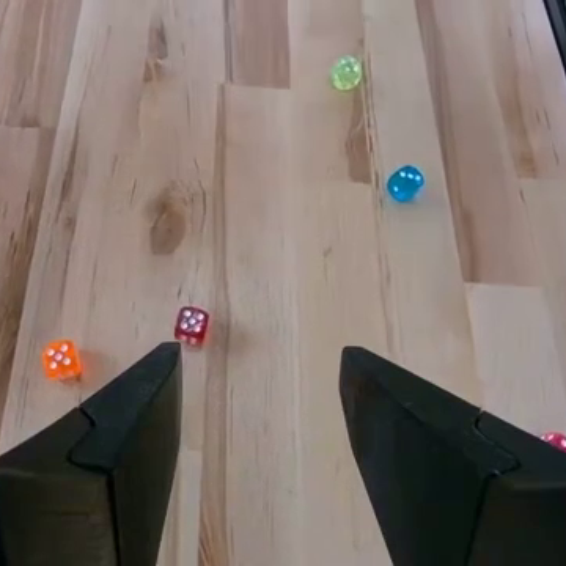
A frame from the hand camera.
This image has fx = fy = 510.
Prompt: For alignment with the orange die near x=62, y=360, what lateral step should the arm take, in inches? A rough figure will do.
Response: 3 inches to the left, more or less.

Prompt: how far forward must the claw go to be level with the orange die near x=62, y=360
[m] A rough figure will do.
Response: Around 0.10 metres to go.

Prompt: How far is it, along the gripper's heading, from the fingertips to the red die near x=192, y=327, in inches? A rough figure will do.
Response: 5 inches more.

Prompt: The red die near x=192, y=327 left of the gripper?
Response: yes

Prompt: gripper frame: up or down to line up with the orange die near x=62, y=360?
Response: It's down.

